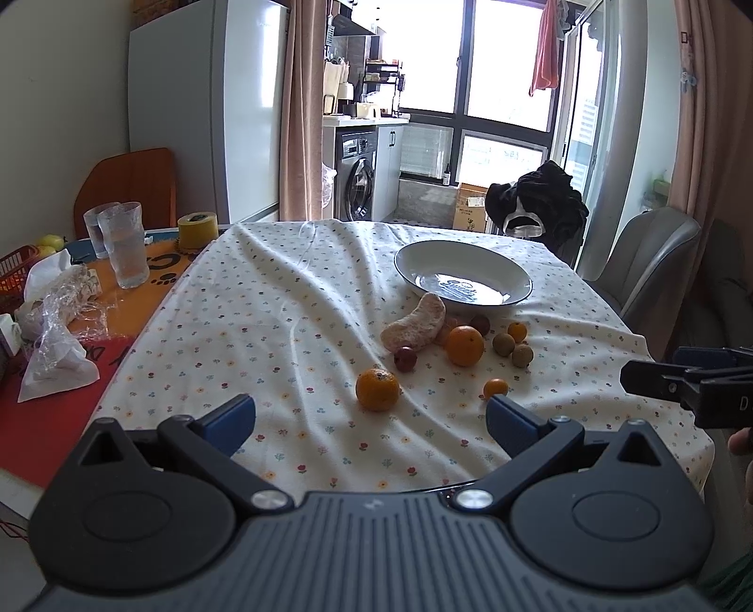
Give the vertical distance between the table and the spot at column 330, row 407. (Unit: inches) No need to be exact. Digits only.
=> 0
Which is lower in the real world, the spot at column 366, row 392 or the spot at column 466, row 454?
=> spot at column 466, row 454
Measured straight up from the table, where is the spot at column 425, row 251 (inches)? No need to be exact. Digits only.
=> 1
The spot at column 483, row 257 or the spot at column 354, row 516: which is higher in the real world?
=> spot at column 354, row 516
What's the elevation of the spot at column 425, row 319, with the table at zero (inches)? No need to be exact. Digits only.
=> 1
